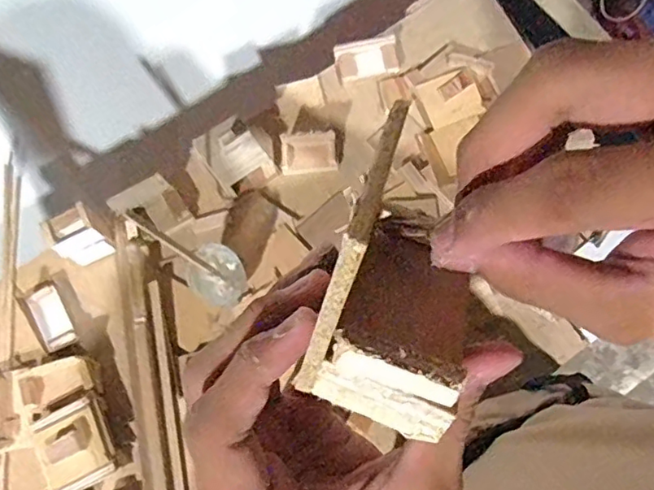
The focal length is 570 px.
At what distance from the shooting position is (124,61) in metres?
1.179

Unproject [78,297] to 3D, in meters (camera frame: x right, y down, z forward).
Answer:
(-0.323, 0.070, 0.760)

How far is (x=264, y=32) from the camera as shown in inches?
49.46

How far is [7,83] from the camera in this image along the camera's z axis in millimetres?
1114

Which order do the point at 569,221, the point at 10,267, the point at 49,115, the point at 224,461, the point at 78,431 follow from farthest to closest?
the point at 49,115
the point at 10,267
the point at 78,431
the point at 224,461
the point at 569,221

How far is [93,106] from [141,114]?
0.095 m

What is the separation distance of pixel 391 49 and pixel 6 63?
2.446 ft

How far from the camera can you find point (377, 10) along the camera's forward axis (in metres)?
1.299

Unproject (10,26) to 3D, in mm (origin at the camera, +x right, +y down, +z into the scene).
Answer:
(-563, -391, 1068)

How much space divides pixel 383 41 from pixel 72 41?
0.649m

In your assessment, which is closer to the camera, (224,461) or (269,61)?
(224,461)

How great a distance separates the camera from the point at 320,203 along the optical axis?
0.793 m

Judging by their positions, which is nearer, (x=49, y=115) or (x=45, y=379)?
(x=45, y=379)

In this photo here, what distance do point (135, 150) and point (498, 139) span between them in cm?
122.4

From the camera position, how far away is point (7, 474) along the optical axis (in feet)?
2.276

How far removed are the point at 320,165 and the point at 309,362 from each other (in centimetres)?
63.0

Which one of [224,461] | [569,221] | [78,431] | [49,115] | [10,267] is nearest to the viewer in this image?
[569,221]

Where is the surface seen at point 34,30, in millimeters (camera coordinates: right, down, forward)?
(-531, -391, 1086)

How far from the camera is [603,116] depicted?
145mm

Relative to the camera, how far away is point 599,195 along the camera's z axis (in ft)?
0.441

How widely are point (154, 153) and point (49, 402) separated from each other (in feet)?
2.326

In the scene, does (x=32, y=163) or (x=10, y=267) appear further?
(x=32, y=163)

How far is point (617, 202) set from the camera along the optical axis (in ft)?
0.438
